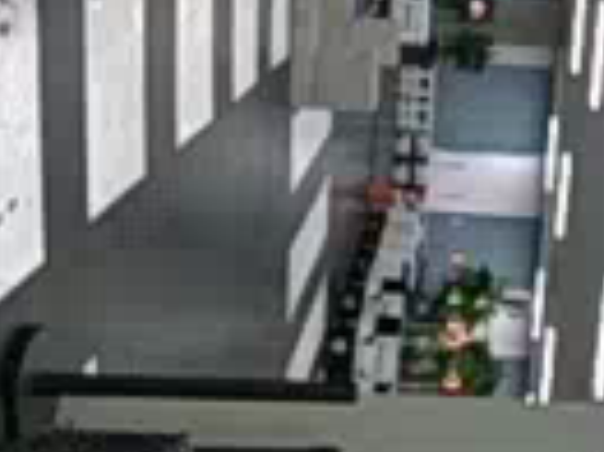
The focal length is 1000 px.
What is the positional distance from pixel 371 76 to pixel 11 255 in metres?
4.227

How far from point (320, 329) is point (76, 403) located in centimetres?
593.9

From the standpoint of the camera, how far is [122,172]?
3.644 m

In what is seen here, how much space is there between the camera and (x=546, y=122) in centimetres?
1268.2

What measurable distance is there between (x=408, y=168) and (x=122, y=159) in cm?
985.5

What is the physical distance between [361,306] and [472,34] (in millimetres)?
4506

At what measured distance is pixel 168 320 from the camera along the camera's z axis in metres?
4.373

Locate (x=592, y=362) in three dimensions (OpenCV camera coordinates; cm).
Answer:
(272.2, 131.0, 926.5)

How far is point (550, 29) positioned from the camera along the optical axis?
12.402 metres

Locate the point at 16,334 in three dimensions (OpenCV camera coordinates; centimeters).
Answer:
(-71.7, 27.6, 294.8)

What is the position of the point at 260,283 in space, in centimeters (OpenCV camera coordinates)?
(-20.8, 33.5, 628.9)

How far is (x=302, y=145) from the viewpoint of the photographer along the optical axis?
24.271 feet

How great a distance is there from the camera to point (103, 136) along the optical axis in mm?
3443

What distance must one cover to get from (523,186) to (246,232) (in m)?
7.819

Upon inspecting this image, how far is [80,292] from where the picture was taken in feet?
11.104

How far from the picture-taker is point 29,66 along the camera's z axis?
112.61 inches

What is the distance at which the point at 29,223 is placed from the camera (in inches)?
117.05
